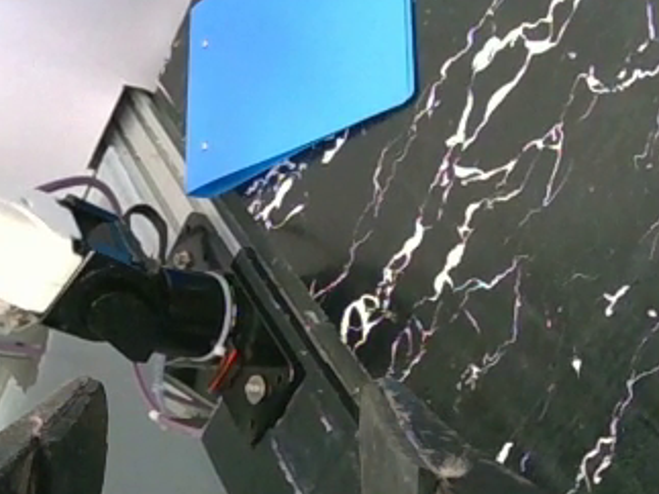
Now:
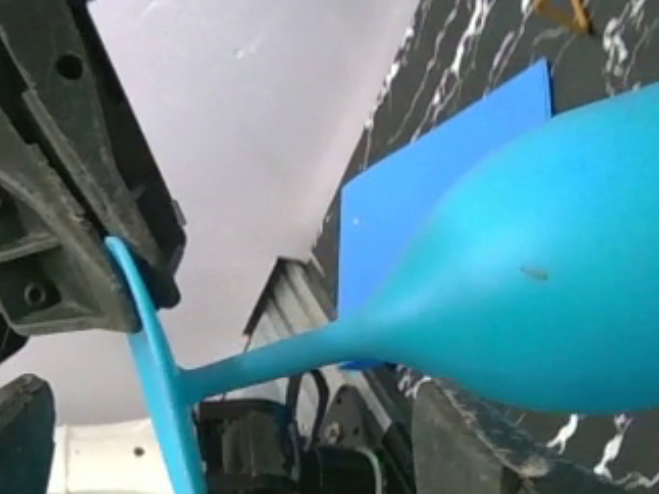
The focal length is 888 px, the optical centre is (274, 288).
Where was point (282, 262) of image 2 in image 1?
[129, 90]
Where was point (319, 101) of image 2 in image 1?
out of view
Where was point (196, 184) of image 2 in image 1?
[35, 1]
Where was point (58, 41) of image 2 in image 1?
moved
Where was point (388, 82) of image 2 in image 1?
out of view
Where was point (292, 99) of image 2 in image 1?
out of view
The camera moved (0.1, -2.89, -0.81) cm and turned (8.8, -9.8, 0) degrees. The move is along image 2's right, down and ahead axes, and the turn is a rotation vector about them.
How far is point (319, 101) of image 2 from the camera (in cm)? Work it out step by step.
Same point in image 1: out of view, so can't triangulate
Estimated depth ≈ 80.1 cm
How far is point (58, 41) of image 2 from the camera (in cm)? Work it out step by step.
Same point in image 1: it moved, so can't triangulate
Estimated depth ≈ 24.2 cm
